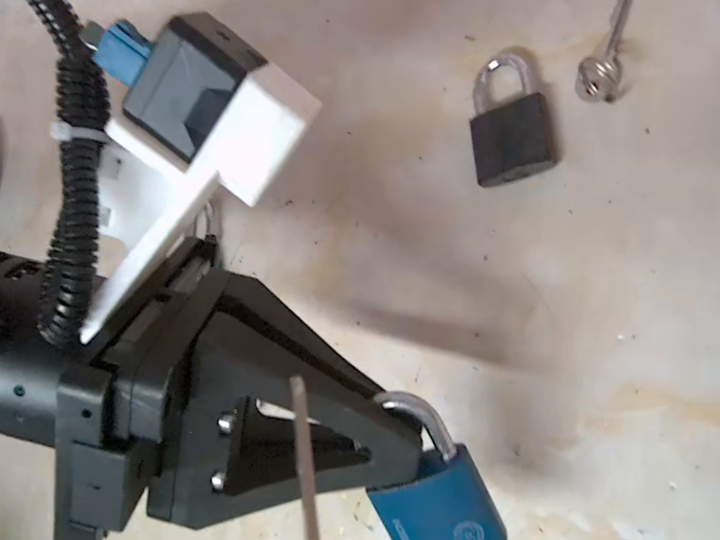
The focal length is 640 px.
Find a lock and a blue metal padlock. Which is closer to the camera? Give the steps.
Lock: at (513, 127), depth ≈ 25.5 cm
Blue metal padlock: at (437, 514), depth ≈ 20.8 cm
Compare the depths: 20.8 < 25.5
Answer: blue metal padlock
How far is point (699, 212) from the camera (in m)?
0.217
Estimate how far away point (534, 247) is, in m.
0.254
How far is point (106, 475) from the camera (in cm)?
17.1
